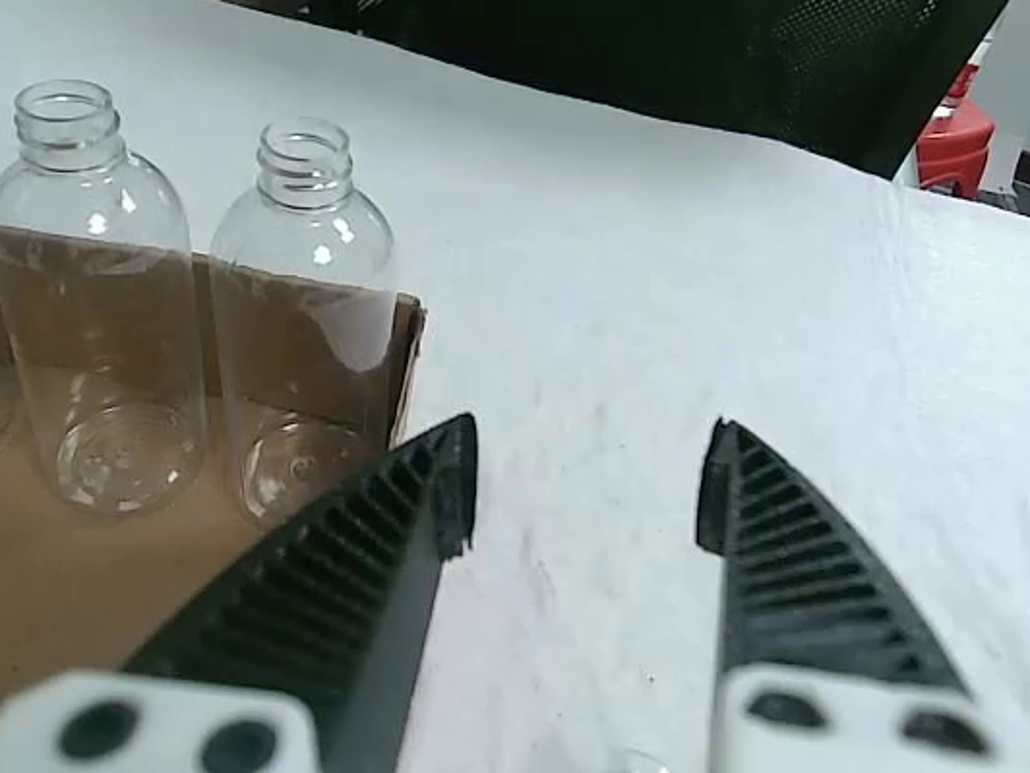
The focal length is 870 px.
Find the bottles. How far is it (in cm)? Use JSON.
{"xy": [95, 289], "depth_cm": 19.5}
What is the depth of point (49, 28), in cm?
42.4
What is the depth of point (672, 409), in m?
0.294
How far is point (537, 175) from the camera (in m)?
0.391
